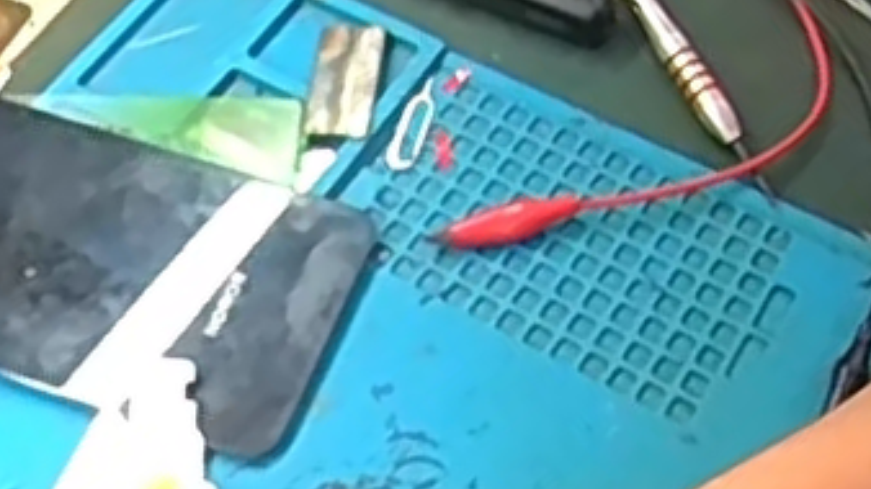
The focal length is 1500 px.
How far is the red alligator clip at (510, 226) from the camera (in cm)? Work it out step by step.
Opposite edges: (440, 243), (585, 200)
Real span ≈ 4.0 cm
Apparent span = √((585 - 440)² + (243 - 200)²) = 151 px
Distance = focal length × real span / apparent span = 1500 × 4.0 / 151 = 39.7 cm
